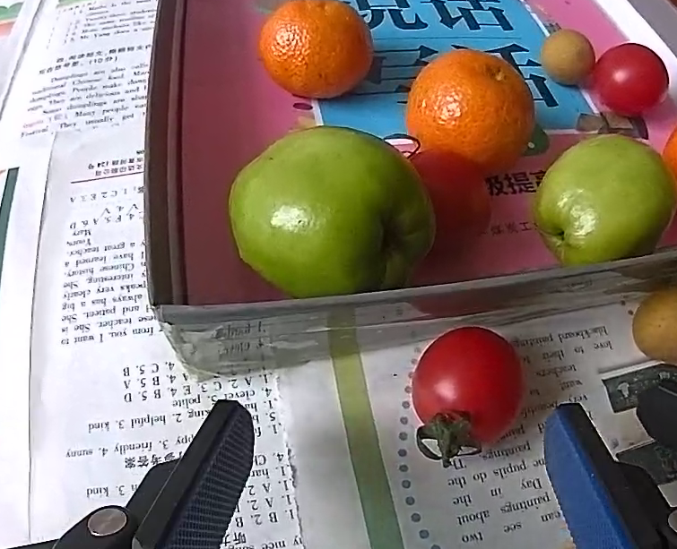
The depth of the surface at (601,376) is 0.153m.
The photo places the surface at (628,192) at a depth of 0.132m.
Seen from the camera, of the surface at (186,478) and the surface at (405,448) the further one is the surface at (405,448).
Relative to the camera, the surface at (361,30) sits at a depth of 0.176m.
